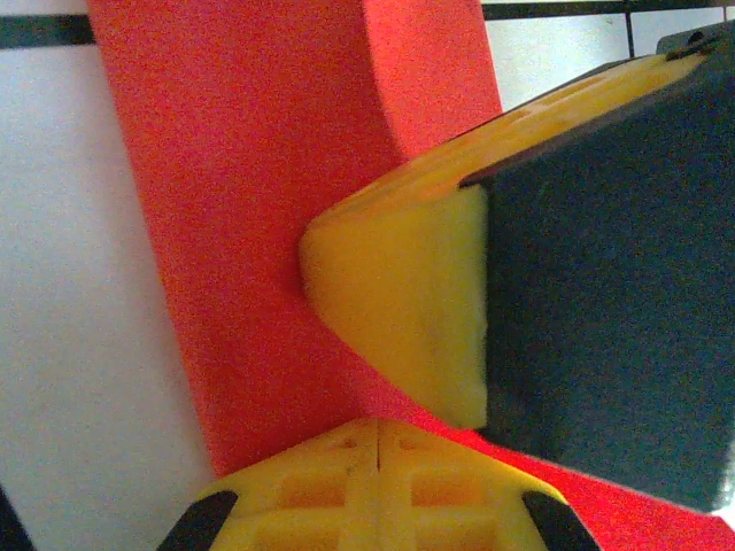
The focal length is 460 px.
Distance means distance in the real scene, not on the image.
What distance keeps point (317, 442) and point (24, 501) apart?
0.042 m

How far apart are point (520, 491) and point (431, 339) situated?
2.7cm

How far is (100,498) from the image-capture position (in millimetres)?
66

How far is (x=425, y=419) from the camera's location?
0.334 feet

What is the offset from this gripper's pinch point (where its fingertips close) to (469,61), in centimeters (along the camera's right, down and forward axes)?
(2.3, -8.6, 1.3)

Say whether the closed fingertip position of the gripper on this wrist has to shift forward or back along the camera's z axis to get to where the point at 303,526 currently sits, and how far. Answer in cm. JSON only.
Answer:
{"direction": "back", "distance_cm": 3.5}

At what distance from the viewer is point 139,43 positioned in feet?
0.216

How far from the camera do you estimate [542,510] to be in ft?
0.197

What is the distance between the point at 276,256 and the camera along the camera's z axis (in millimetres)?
81

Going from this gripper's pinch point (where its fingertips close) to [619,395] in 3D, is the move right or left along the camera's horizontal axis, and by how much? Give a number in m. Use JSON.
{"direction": "right", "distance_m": 0.029}

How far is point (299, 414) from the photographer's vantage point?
0.278 feet

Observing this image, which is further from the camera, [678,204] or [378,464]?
[378,464]

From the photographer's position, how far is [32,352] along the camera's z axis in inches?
2.39

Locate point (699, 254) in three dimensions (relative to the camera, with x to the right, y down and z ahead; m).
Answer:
(0.035, -0.003, 0.047)

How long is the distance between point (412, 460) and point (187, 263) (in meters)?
0.048

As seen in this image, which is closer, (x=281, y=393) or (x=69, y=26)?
(x=69, y=26)

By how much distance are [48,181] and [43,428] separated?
3.4 centimetres

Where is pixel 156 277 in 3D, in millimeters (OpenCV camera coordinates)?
(-32, 0, 70)

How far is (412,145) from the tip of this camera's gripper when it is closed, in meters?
0.064

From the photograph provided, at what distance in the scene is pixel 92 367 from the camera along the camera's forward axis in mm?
65

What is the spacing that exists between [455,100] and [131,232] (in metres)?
0.076

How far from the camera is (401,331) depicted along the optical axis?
0.063m

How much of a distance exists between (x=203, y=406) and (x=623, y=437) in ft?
0.203

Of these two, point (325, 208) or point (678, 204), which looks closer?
point (678, 204)

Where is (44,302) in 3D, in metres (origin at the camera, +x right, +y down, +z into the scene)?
(-0.044, 0.003, 0.061)
